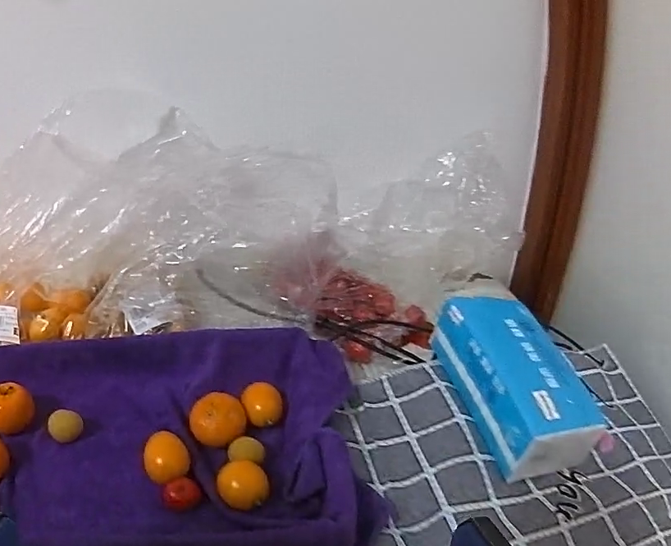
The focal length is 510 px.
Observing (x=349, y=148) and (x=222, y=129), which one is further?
(x=349, y=148)

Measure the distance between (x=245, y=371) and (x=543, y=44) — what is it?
0.525 metres

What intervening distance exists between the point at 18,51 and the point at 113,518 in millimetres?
456

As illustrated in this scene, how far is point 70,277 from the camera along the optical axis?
1.528ft

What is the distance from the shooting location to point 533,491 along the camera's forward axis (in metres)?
0.338

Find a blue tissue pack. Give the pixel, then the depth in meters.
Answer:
(515,381), 0.356 meters

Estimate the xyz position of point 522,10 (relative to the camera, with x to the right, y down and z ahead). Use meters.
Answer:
(0.237, -0.323, 0.526)

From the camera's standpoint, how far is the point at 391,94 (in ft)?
1.780

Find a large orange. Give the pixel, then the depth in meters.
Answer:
(217,418), 0.343 meters

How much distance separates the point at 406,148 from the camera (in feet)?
1.883

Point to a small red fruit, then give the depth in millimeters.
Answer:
[180, 493], 295 millimeters

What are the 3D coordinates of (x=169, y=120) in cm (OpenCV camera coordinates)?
(-16.4, -16.5, 49.4)

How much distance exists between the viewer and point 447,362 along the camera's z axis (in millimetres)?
429

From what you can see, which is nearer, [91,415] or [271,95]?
[91,415]

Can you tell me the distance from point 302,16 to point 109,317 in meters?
0.360

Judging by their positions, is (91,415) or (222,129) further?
(222,129)

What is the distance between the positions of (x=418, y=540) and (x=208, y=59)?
0.469m

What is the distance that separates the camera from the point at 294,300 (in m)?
0.448

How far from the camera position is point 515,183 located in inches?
24.85

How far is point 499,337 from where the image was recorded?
39.4cm
